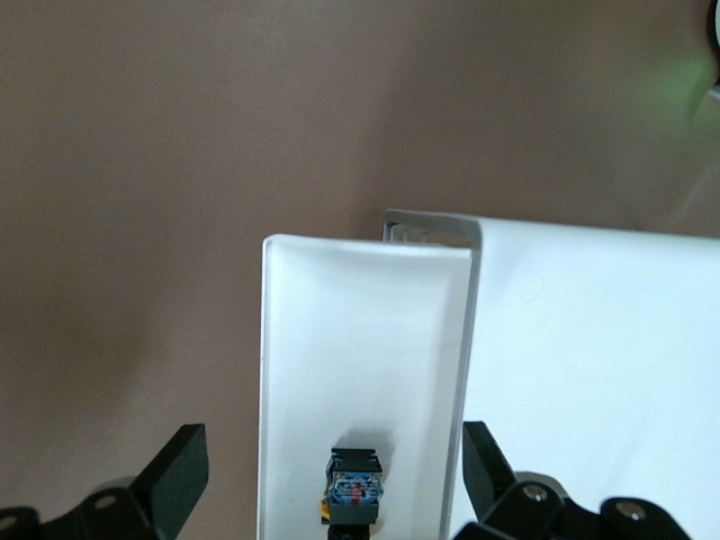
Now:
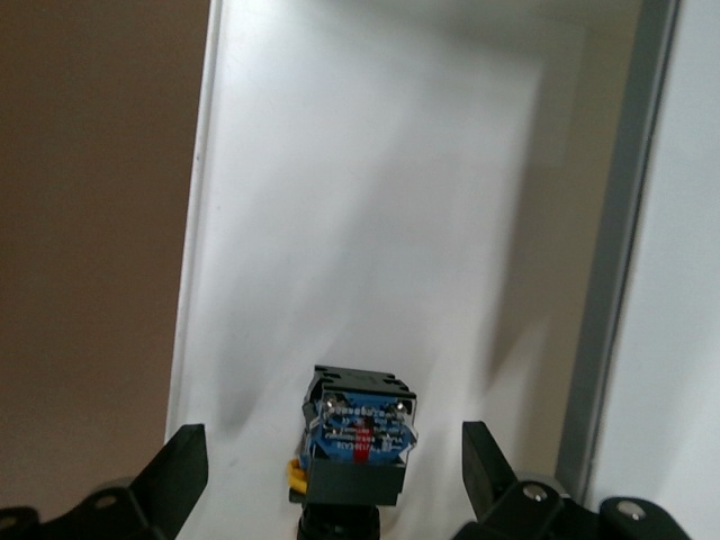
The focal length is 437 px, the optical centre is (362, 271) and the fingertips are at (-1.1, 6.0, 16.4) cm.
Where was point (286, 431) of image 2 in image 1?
[318, 483]
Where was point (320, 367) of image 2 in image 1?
[334, 449]
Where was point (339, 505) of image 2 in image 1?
[347, 524]
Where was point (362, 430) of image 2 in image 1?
[355, 489]
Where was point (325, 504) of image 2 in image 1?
[340, 524]
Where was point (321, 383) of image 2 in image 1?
[334, 462]
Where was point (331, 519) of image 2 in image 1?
[343, 531]
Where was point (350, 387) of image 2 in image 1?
[347, 468]
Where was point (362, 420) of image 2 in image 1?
[354, 484]
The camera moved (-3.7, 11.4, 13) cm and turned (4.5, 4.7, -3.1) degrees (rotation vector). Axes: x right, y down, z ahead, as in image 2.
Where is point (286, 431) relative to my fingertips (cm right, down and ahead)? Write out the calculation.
Same point in image 1: (318, 483)
Lens distortion: small
Corrected for the turn = (318, 483) rotated by (-4.5, -4.7, 3.1) degrees = (266, 526)
Disparity in y = 526 - 431 = 95 px
Pixels from centre = 526 - 271 = 255 px
Depth = (focal length × move down - pixels from centre × move ahead) / disparity = (437 × 11.4 - 255 × 13) / 95 = (4981.8 - 3315) / 95 = 1666.8 / 95 = 17.5 cm
Right of the camera = (x - centre x) × depth / focal length = (286 - 362) × 17.5 / 437 = -3.0 cm
Down from the camera = (y - centre y) × depth / focal length = (431 - 271) × 17.5 / 437 = 6.4 cm
Offset = (right, down, depth) - fingertips = (-3.0, 6.4, 17.5) - (-1.1, 6.0, 16.4) = (-1.9, 0.4, 1.1) cm
Is that point where the fingertips would close? maybe
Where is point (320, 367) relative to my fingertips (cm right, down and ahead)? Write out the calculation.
Same point in image 1: (334, 449)
Lens distortion: small
Corrected for the turn = (334, 449) rotated by (-4.5, -4.7, 3.1) degrees = (285, 490)
Disparity in y = 490 - 367 = 123 px
Pixels from centre = 490 - 271 = 219 px
Depth = (focal length × move down - pixels from centre × move ahead) / disparity = (437 × 11.4 - 219 × 13) / 123 = (4981.8 - 2847) / 123 = 2134.8 / 123 = 17.4 cm
Right of the camera = (x - centre x) × depth / focal length = (320 - 362) × 17.4 / 437 = -1.7 cm
Down from the camera = (y - centre y) × depth / focal length = (367 - 271) × 17.4 / 437 = 3.8 cm
Offset = (right, down, depth) - fingertips = (-1.7, 3.8, 17.4) - (-1.1, 6.0, 16.4) = (-0.6, -2.2, 1.0) cm
Is that point where the fingertips would close? no
